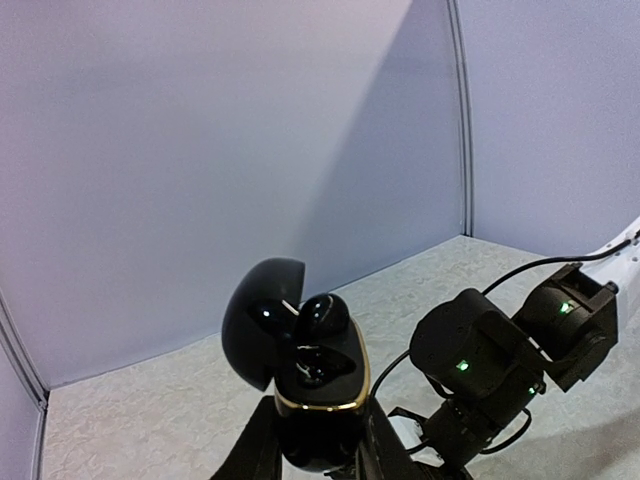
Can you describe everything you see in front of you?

A glossy black case with a gold-coloured rim is open at my gripper, with dark earbuds inside. To the right is a robot arm with black joints, small green lights and black cables. Behind them are a pale, mottled surface and plain, light-coloured panels with metal-looking edges.

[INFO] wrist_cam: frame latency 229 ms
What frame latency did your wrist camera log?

The logged frame latency was 229 ms.

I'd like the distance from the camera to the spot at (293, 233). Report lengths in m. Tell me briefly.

About 0.687 meters.

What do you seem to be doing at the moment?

I seem to be holding up a small open earbud case in my gripper, while another robot arm is close by.

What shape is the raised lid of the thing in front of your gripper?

The lid is rounded, with a smoothly curved outer edge.

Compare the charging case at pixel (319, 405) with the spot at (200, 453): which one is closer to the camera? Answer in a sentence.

The closer one is the charging case at pixel (319, 405).

